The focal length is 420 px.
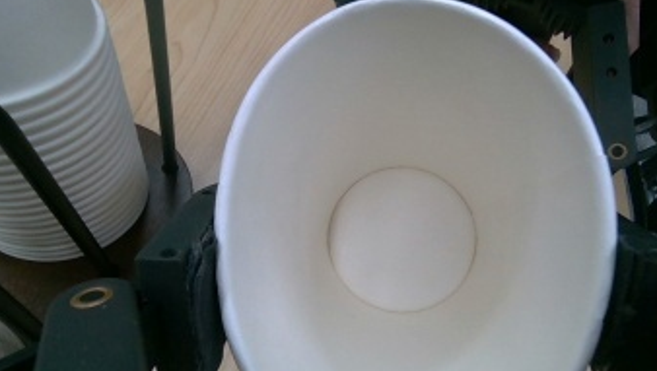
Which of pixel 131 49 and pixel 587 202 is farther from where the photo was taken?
pixel 131 49

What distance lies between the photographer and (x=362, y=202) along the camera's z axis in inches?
5.18

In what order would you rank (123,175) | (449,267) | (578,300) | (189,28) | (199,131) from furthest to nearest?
(189,28) > (199,131) > (123,175) > (449,267) > (578,300)

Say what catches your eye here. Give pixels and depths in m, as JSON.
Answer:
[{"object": "rack", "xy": [47, 177], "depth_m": 0.133}]

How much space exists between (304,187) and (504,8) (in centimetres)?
9.8

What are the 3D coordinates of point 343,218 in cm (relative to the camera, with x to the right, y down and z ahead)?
(0.5, 1.0, 13.2)

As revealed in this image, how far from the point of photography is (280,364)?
0.075 meters

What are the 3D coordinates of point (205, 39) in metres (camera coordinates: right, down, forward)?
(-0.091, -0.107, 0.318)

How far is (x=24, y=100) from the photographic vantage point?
0.127 m

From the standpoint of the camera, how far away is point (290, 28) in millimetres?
346

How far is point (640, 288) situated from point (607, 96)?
8.0 centimetres

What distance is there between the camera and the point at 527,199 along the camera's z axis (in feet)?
0.291

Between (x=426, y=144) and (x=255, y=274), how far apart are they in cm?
5.8

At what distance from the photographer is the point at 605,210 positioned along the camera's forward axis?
70 mm

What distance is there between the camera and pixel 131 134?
187 millimetres

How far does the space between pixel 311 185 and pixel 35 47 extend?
3.56 inches

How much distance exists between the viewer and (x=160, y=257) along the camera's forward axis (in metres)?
0.066

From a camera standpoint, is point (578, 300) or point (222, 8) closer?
point (578, 300)
